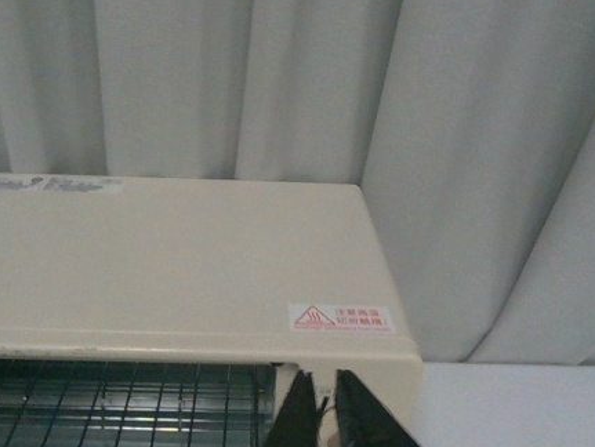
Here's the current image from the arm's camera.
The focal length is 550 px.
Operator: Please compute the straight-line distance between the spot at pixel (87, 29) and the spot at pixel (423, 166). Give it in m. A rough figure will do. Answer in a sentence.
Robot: The straight-line distance between the spot at pixel (87, 29) and the spot at pixel (423, 166) is 0.26 m.
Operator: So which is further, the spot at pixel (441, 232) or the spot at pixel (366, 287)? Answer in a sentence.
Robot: Between the spot at pixel (441, 232) and the spot at pixel (366, 287), the object deeper in the scene is the spot at pixel (441, 232).
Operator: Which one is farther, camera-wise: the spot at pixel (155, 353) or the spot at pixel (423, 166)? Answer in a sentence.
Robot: Of the spot at pixel (155, 353) and the spot at pixel (423, 166), the one sitting further away is the spot at pixel (423, 166).
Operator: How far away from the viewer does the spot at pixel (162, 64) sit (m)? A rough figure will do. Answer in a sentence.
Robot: The spot at pixel (162, 64) appears at a camera distance of 0.38 m.
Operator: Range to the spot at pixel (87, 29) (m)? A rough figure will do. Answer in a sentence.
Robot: The scene depth at the spot at pixel (87, 29) is 0.38 m.
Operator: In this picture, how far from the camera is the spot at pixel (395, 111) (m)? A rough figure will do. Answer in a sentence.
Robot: From where the picture was taken, the spot at pixel (395, 111) is about 0.41 m away.
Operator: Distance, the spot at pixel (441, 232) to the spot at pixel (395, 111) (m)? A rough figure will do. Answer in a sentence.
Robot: The 3D distance between the spot at pixel (441, 232) and the spot at pixel (395, 111) comes to 0.12 m.
